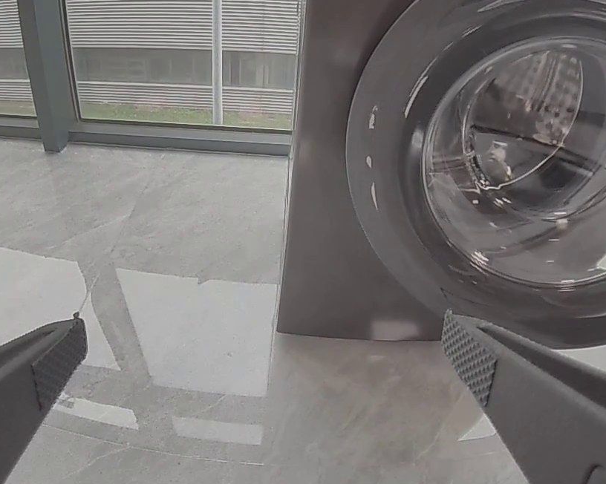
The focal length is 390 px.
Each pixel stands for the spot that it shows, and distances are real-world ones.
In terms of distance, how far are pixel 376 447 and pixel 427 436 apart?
3.46 inches

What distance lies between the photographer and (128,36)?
1014 mm

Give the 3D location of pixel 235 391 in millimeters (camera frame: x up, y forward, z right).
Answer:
(-258, 662, -108)

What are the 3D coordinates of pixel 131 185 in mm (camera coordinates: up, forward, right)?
(145, 1043, -490)

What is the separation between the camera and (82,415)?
577 millimetres

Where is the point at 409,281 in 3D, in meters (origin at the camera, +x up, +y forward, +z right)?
(-0.062, 0.587, 0.157)

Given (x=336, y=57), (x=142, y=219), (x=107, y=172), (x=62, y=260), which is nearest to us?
(x=336, y=57)

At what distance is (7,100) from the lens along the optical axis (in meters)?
1.109

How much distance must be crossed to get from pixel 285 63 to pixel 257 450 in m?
1.005

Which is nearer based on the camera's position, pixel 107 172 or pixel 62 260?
pixel 62 260

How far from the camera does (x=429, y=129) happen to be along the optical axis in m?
0.434

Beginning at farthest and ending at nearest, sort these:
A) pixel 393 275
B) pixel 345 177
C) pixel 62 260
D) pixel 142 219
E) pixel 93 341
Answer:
pixel 142 219, pixel 62 260, pixel 93 341, pixel 393 275, pixel 345 177

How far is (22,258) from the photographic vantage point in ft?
2.574

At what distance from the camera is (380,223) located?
1.675ft

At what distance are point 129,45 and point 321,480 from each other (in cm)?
121.8

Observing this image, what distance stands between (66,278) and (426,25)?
2.726 ft

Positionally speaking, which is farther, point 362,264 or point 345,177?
point 362,264

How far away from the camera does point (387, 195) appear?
48.5cm

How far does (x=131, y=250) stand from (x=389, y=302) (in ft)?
1.895

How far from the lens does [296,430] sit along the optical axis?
0.623m

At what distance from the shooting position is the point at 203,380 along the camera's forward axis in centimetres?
66.5

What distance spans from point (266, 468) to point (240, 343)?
231 mm

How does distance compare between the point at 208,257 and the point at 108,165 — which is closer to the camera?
the point at 208,257
